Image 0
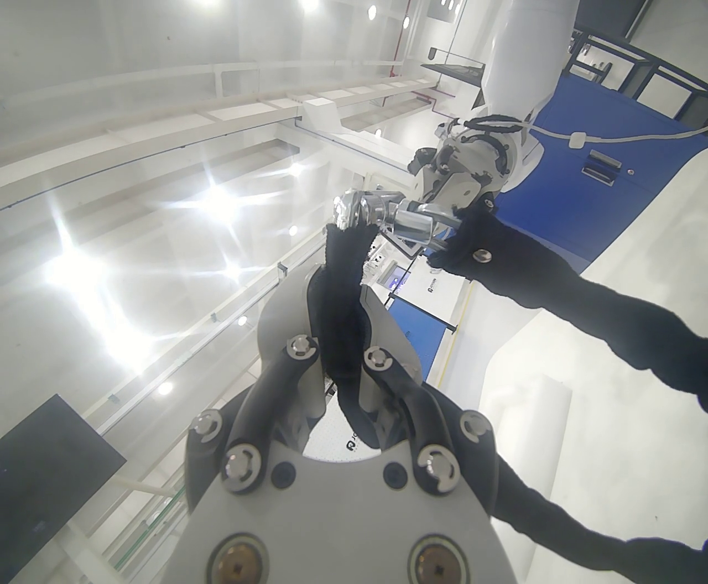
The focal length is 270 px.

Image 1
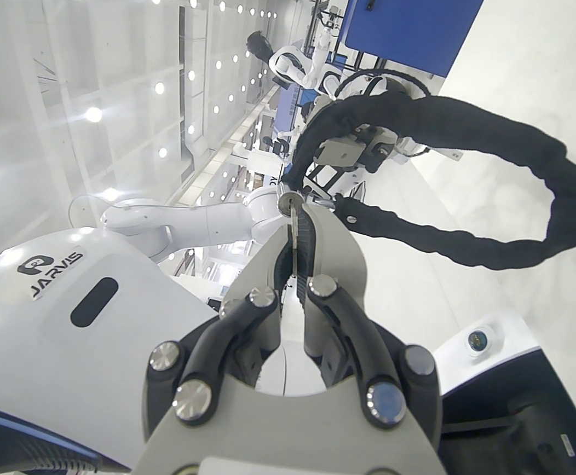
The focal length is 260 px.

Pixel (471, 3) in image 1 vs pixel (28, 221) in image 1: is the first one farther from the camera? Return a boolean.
False
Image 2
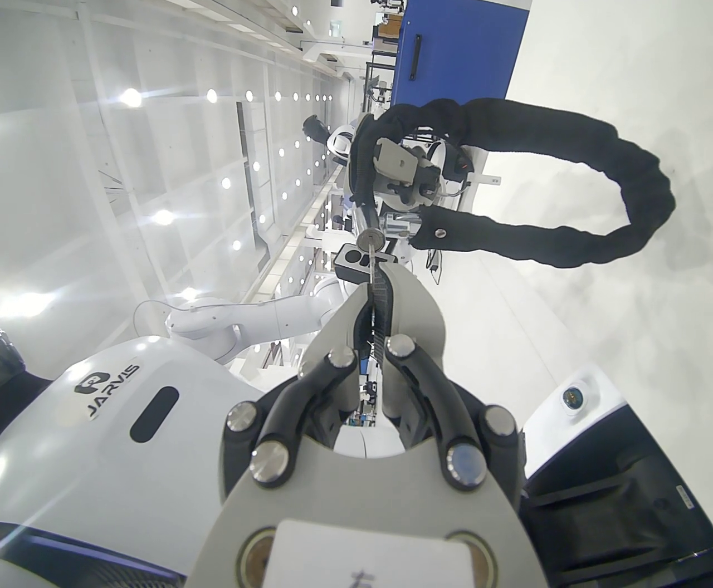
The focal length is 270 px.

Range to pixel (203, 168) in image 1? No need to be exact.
20 feet
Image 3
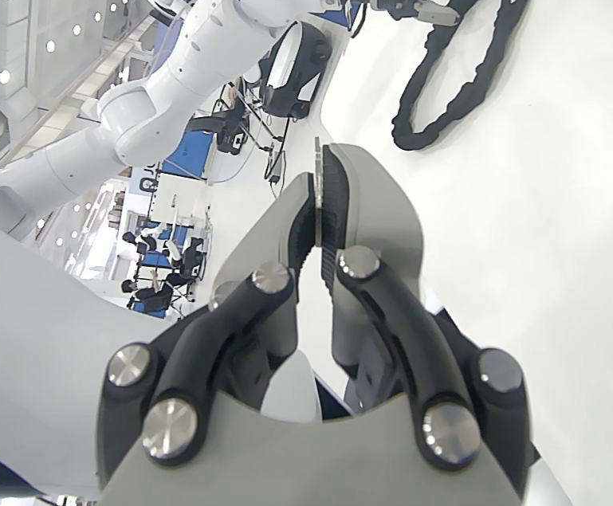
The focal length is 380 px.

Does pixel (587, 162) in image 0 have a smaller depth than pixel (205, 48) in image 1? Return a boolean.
True
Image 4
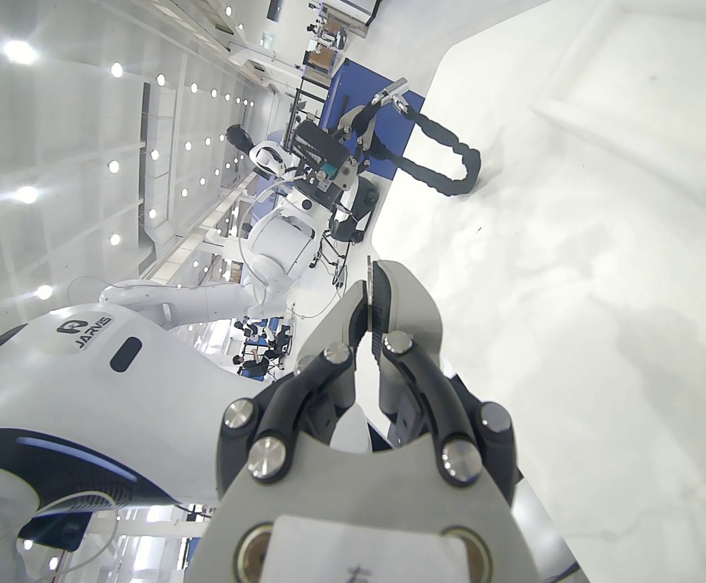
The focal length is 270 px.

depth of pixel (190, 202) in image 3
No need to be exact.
15 feet
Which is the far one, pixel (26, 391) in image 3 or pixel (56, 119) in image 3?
Pixel (56, 119) in image 3
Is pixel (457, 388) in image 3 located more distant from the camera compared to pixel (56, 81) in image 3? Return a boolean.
False
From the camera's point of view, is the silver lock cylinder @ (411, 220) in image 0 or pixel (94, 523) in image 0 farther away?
Pixel (94, 523) in image 0
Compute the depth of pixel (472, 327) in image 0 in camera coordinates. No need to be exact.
12 feet
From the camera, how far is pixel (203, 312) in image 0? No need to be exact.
14 feet
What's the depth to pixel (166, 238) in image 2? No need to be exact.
12 feet
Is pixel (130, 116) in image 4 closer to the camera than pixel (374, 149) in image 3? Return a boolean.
False
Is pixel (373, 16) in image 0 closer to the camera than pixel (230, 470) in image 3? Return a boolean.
False
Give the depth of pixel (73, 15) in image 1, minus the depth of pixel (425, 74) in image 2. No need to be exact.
5 feet
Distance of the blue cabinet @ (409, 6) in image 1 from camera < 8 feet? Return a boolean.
True
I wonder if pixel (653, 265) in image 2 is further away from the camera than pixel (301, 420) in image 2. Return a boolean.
True
